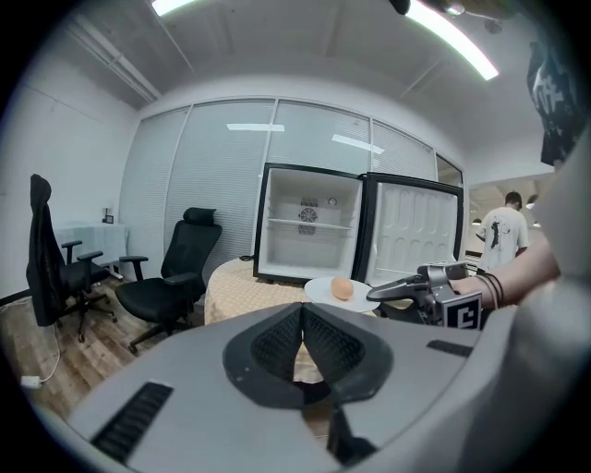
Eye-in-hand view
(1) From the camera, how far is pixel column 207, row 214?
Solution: 1.088 m
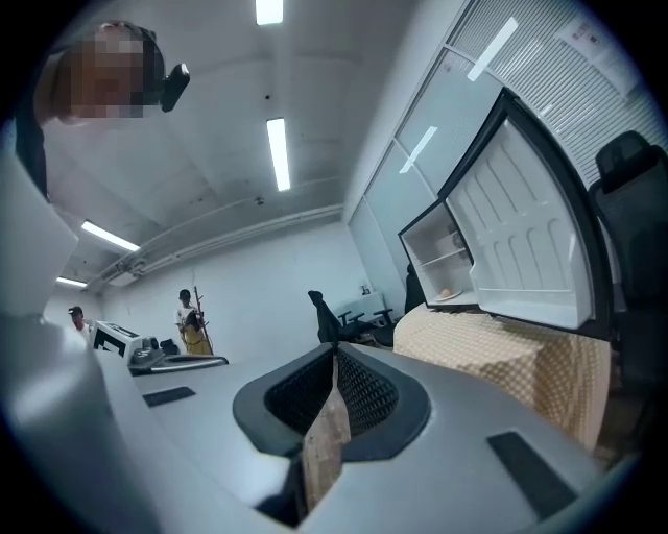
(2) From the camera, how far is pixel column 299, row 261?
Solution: 3.329 m
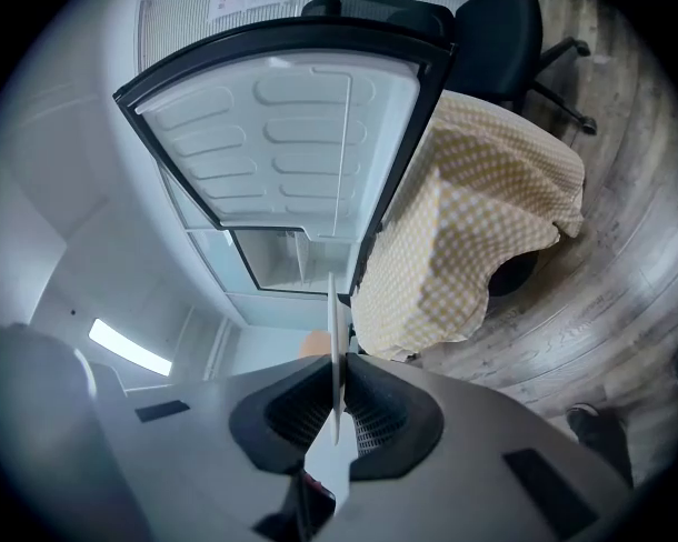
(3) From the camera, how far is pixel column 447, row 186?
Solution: 0.198 m
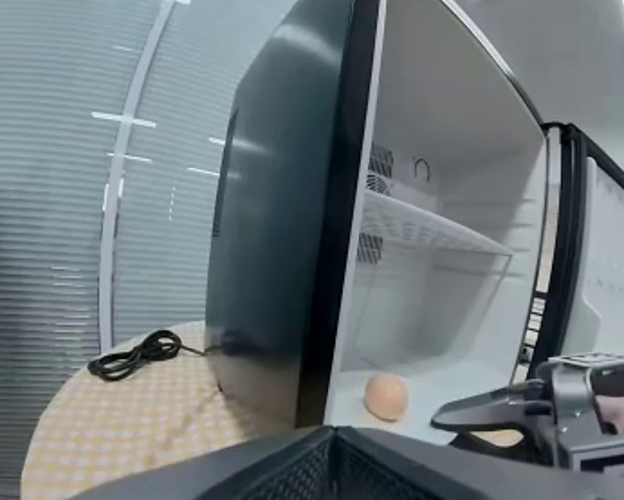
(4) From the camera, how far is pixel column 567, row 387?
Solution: 0.131 m
